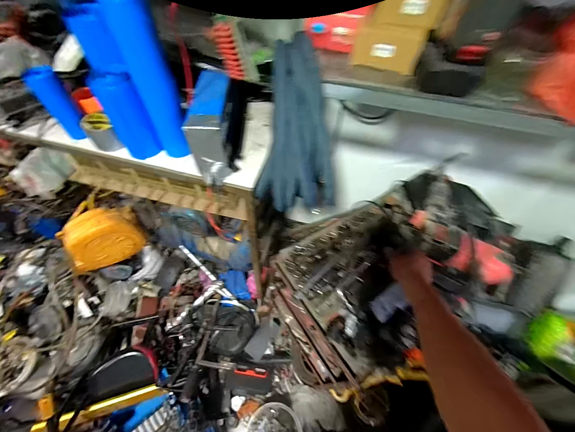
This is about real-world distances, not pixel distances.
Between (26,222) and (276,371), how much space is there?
133.4 centimetres

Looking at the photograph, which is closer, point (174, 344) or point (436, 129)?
point (436, 129)

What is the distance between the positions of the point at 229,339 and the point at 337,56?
42.30 inches

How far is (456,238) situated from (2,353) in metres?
1.752

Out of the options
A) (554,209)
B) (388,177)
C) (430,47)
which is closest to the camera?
(430,47)

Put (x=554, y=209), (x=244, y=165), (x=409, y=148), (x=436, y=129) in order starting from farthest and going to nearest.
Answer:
(x=554, y=209), (x=409, y=148), (x=436, y=129), (x=244, y=165)

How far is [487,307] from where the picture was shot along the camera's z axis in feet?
3.633

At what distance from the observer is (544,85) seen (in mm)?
443

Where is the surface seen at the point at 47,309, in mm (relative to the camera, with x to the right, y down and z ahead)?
(-1087, 425, 1132)

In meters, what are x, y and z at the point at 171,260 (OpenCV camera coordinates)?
(-0.583, 0.222, 1.254)

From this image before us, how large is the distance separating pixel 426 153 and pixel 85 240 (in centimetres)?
129.4

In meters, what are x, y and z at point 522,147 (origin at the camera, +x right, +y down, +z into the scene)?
(0.805, -0.235, 0.854)

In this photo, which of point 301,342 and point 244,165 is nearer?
point 244,165

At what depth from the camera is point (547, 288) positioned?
3.166 ft

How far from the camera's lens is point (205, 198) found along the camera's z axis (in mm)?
719

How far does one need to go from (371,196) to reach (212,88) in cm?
81.4

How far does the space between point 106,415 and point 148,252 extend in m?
0.649

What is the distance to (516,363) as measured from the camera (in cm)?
82.3

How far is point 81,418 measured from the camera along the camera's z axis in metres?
0.797

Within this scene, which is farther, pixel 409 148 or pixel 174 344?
pixel 174 344

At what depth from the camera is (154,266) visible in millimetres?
1272

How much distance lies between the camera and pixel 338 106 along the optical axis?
88.4 centimetres

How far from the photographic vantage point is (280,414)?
1.024 metres
